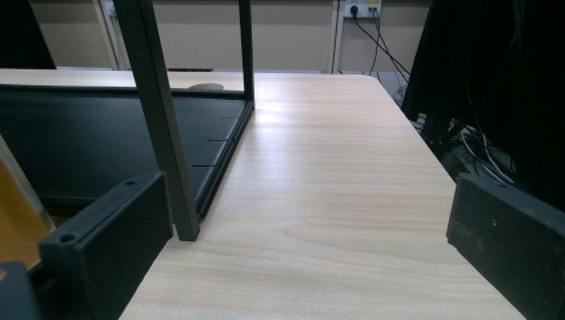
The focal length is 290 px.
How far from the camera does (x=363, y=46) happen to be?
0.893 m

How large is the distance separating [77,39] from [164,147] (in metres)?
0.976

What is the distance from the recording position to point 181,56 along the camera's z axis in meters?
0.929

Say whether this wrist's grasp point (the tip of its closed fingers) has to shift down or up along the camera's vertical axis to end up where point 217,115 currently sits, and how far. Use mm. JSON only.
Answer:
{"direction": "up", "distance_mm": 42}

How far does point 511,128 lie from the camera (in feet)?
2.022

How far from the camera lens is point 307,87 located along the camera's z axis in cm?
32.6

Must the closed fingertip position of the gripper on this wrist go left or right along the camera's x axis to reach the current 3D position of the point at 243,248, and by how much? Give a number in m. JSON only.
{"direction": "left", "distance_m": 0.027}

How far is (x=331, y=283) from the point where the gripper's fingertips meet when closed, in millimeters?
47

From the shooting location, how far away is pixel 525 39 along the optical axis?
551mm

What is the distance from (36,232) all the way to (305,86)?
271 millimetres

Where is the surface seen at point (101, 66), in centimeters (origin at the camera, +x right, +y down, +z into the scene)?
(-55.1, -28.7, 88.0)

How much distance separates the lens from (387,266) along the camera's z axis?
0.418ft

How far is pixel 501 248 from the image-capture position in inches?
2.52

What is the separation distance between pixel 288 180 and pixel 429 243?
0.083m

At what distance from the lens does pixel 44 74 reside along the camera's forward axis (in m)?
0.374

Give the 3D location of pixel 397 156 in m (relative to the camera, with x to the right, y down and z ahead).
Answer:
(0.081, -0.002, 0.204)

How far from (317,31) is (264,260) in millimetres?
870

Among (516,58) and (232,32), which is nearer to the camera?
(516,58)

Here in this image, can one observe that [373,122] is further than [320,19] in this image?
No

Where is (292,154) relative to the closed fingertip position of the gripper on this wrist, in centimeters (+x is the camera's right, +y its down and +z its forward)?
(-0.2, -1.1, 9.4)

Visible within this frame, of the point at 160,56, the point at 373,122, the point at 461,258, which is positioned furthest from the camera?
the point at 373,122

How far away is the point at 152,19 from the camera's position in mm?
92

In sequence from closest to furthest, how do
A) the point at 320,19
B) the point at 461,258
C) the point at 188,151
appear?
the point at 461,258 < the point at 188,151 < the point at 320,19

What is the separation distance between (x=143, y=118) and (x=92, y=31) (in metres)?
0.817

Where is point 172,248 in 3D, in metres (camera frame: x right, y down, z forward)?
(-0.051, 0.041, 0.135)

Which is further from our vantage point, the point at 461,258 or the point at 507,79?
the point at 507,79

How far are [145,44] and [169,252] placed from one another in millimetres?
90
